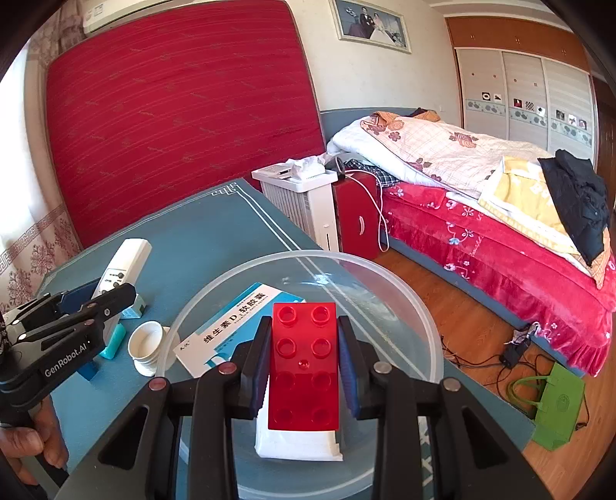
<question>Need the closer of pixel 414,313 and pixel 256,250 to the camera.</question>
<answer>pixel 414,313</answer>
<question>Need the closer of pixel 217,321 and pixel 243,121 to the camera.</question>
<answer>pixel 217,321</answer>
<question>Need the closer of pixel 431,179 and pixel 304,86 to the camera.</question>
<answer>pixel 431,179</answer>
